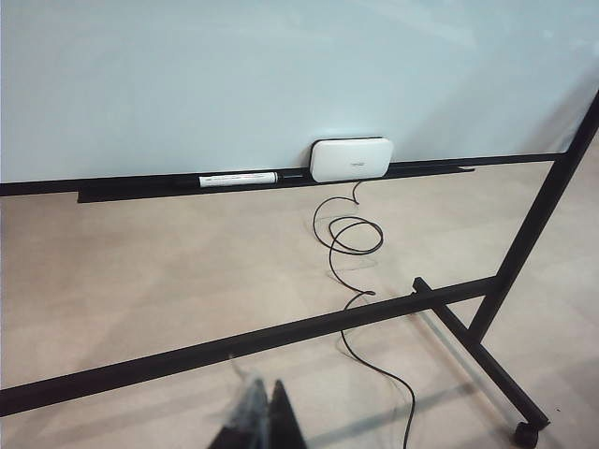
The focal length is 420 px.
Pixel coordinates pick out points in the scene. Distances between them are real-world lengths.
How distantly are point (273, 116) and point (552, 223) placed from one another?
1948 mm

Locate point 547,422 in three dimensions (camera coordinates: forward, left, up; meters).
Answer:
(1.010, -0.568, -0.467)

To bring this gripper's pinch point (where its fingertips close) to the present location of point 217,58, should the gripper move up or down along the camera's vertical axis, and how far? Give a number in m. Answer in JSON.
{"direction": "up", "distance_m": 0.233}

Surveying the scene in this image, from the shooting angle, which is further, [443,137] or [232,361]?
[232,361]

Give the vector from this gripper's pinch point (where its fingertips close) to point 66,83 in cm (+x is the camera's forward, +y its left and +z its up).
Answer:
(35.8, 24.6, 18.9)

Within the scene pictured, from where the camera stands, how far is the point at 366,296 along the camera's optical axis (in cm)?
143.8

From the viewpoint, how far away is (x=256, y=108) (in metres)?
0.551

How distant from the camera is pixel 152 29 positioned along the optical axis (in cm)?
45.5

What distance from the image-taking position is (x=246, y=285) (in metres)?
1.411

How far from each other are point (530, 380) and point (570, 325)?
350 millimetres

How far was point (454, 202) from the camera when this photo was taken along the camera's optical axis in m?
2.110

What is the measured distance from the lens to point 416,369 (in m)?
1.216

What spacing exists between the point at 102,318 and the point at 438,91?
108.6cm

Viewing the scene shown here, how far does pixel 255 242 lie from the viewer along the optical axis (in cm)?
161.4

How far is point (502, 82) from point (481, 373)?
2.879ft

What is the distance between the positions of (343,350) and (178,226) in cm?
80.3

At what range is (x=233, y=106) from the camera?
53.7 cm

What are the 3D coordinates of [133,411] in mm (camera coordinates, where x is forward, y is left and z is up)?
(1014, 413, -441)

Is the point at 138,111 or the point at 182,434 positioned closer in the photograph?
the point at 138,111

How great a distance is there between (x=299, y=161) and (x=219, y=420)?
715 millimetres

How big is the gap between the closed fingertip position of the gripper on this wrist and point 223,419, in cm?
104.0

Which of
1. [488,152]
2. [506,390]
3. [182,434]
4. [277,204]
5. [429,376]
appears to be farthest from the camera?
[277,204]

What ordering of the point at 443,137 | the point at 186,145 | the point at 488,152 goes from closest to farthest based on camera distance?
the point at 186,145, the point at 443,137, the point at 488,152

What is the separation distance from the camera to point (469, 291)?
101.2 centimetres

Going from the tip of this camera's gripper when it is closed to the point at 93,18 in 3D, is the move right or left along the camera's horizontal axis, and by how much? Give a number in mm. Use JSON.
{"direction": "left", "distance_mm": 206}

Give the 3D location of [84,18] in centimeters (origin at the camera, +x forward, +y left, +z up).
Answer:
(42.6, 22.3, 20.8)

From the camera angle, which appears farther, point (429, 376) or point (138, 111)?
point (429, 376)
